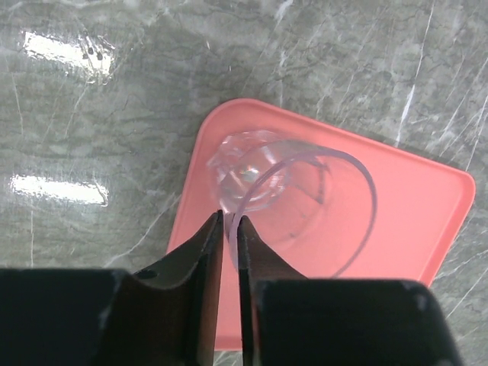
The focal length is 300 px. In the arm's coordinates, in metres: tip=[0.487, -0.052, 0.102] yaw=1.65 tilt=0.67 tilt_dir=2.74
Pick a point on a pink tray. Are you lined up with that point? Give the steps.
Pink tray: at (425, 196)
Going straight down, the gripper lands at: (198, 177)
Offset right in the picture ≈ 0.237 m
Offset up in the picture ≈ -0.040 m
Picture right, in the arm's axes = (cos(yaw), sin(yaw)) = (cos(1.65), sin(1.65)) = (-0.079, 0.997)
Picture up, in the arm's axes = (-sin(yaw), cos(yaw)) = (-0.997, -0.079)
Move = offset right × picture right + offset up × picture up = 0.237 × (-0.079, 0.997) + (-0.040) × (-0.997, -0.079) = (0.021, 0.239) m
Goal = tip + move = (0.487, -0.052) + (0.021, 0.239) = (0.508, 0.187) m
Length of the move = √(0.021² + 0.239²) = 0.240 m
Lined up (within 0.02 m)? 0.240 ≥ 0.02, so no
